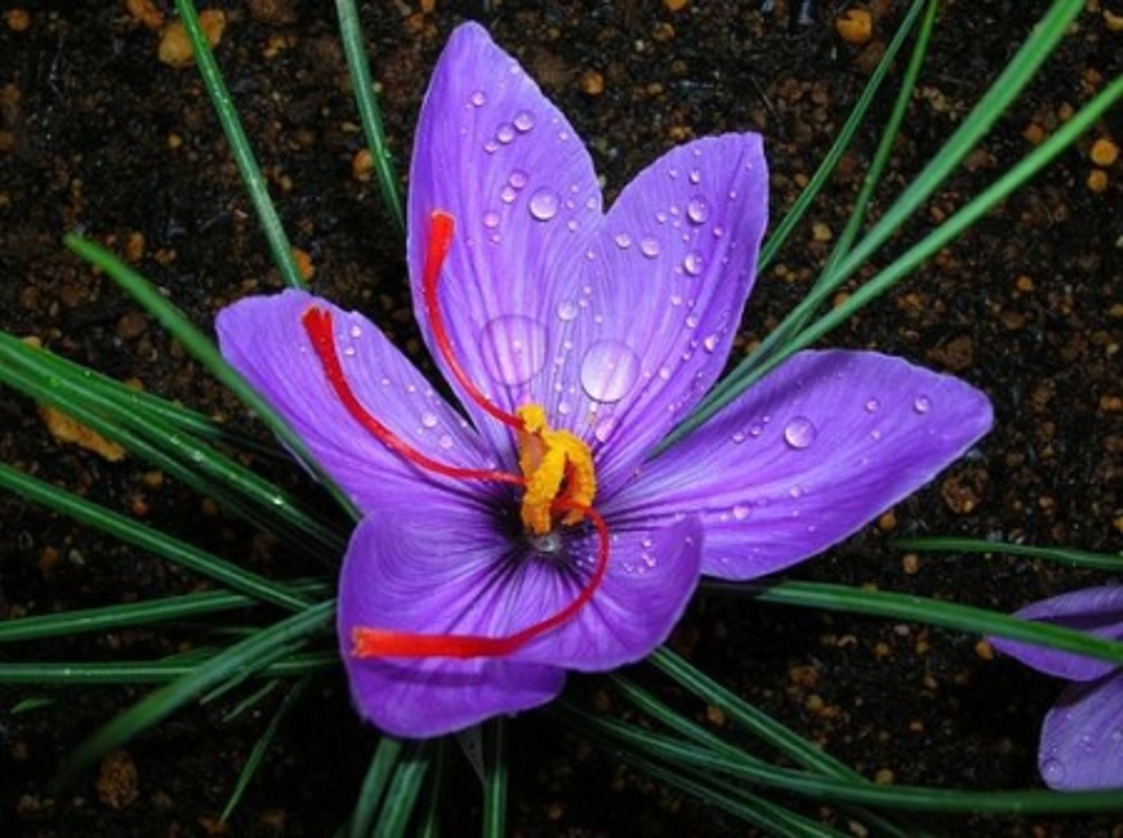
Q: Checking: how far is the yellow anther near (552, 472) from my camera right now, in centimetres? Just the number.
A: 20.0
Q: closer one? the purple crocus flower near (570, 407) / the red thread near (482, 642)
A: red thread
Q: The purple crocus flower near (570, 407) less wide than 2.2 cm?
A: no
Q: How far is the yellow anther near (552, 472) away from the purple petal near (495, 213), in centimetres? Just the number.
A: 2.5
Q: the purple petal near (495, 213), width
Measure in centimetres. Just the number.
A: 1.7
